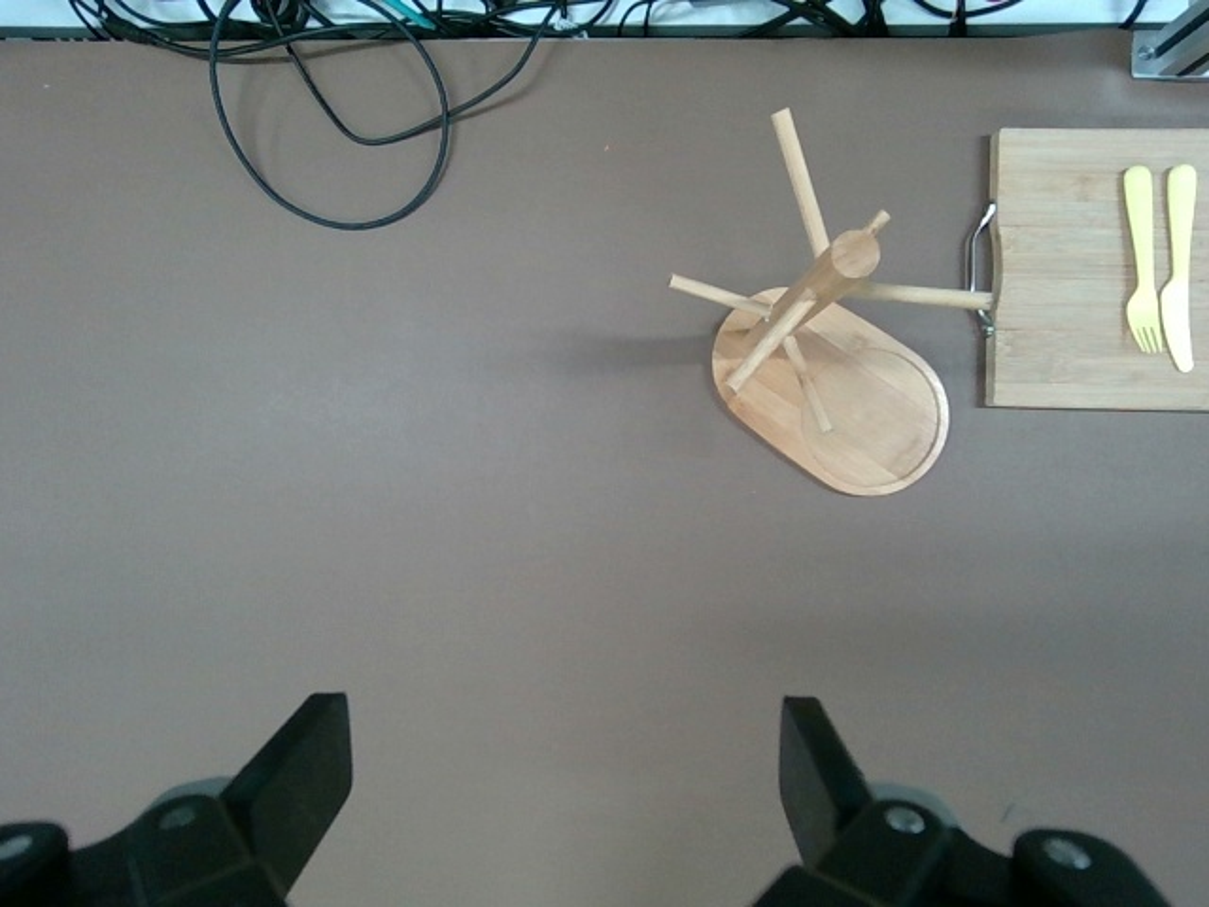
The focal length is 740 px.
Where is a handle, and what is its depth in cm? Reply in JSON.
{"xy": [1140, 197], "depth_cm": 61.5}
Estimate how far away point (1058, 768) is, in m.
0.641
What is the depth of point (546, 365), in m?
0.654
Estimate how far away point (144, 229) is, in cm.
66.4
